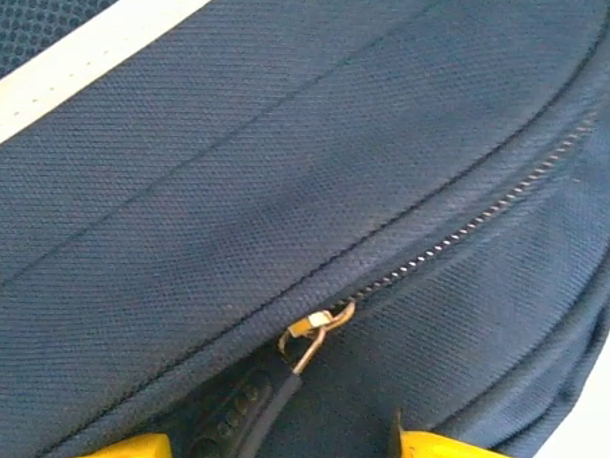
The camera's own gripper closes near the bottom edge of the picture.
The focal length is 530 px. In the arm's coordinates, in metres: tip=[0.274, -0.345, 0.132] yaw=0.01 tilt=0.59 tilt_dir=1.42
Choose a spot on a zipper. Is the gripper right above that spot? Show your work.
Zipper: pixel (226, 438)
Spot straight below the gripper: (279, 444)
Gap right in the picture ≈ -0.010 m
Gap up in the picture ≈ 0.003 m
Picture right, in the arm's axes = (cos(yaw), sin(yaw)) = (cos(0.01), sin(0.01)) = (1.000, 0.010)
Picture up, in the arm's axes = (-sin(yaw), cos(yaw)) = (-0.010, 1.000)
Move = gap right × picture right + gap up × picture up = -0.010 × (1.000, 0.010) + 0.003 × (-0.010, 1.000) = (-0.010, 0.003) m
New position = tip + move = (0.274, -0.345) + (-0.010, 0.003) = (0.264, -0.342) m
Length of the move = √((-0.010)² + 0.003²) = 0.010 m
Lined up (within 0.02 m)? 0.010 < 0.02, so yes
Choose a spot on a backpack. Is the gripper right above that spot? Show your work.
Backpack: pixel (395, 128)
Spot straight below the gripper: (279, 444)
Gap right in the picture ≈ 0.019 m
Gap up in the picture ≈ 0.057 m
Picture right, in the arm's axes = (cos(yaw), sin(yaw)) = (cos(0.01), sin(0.01)) = (1.000, 0.010)
Picture up, in the arm's axes = (-sin(yaw), cos(yaw)) = (-0.010, 1.000)
Move = gap right × picture right + gap up × picture up = 0.019 × (1.000, 0.010) + 0.057 × (-0.010, 1.000) = (0.018, 0.057) m
New position = tip + move = (0.274, -0.345) + (0.018, 0.057) = (0.292, -0.288) m
Length of the move = √(0.018² + 0.057²) = 0.060 m
Lined up (within 0.02 m)? 0.060 ≥ 0.02, so no
